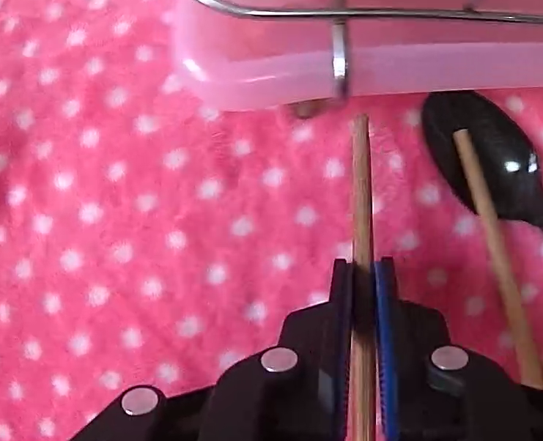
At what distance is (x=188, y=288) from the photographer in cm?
13.2

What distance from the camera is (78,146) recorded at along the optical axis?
13.9 centimetres

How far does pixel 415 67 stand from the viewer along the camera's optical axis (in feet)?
0.367

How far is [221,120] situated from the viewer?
0.139 m

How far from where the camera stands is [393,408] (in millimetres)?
72

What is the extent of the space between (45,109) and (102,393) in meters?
0.094

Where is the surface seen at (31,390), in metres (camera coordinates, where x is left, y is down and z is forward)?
(0.082, 0.057, 0.128)

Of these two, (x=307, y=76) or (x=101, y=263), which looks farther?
(x=101, y=263)

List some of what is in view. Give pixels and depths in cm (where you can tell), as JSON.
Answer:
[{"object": "wire rack", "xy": [515, 1]}, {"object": "wooden chopstick", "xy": [362, 191], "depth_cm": 12.2}, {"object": "black plastic spoon", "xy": [485, 140], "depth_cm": 12.5}, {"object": "pink dotted towel", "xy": [75, 176], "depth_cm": 13.8}]

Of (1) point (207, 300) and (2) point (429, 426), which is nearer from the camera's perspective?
(2) point (429, 426)

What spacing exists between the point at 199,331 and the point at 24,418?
2.92 inches

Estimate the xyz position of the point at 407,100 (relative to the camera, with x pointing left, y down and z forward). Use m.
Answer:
(-0.043, -0.038, 0.136)

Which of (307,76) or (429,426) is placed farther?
(307,76)

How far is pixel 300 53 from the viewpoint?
113 mm

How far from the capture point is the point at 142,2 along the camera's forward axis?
0.475 feet

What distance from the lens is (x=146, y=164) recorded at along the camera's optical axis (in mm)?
138

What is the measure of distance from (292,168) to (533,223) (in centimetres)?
7.8
